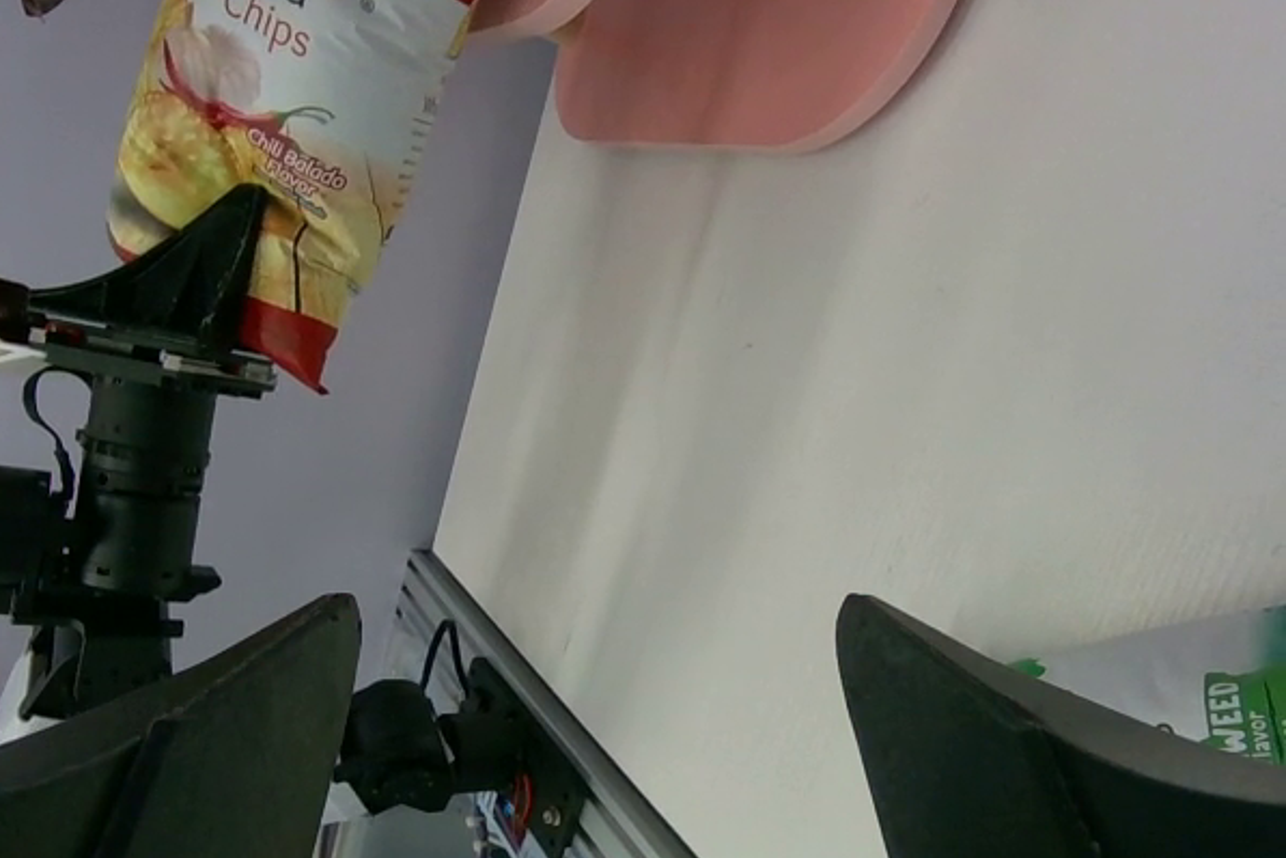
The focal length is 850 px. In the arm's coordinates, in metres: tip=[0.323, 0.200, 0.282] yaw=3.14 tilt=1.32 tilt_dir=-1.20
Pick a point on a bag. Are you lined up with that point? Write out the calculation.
Bag: pixel (287, 80)
Going straight down, the gripper lands at: (1144, 653)
Offset right in the image ~ -0.206 m
Offset up in the image ~ 0.251 m
Image right, in the arm's axes = (cos(yaw), sin(yaw)) = (cos(3.14), sin(3.14)) = (-1.000, 0.002)
Image up, in the arm's axes = (-sin(yaw), cos(yaw)) = (-0.002, -1.000)
Move = offset right * image right + offset up * image up = -0.206 * (-1.000, 0.002) + 0.251 * (-0.002, -1.000) = (0.205, -0.251) m
Goal = tip + move = (0.323, 0.200) + (0.205, -0.251) = (0.528, -0.051) m
Distance to move = sqrt(0.205**2 + (-0.251)**2) = 0.324 m
Lined up (within 0.02 m)? 0.324 >= 0.02, so no
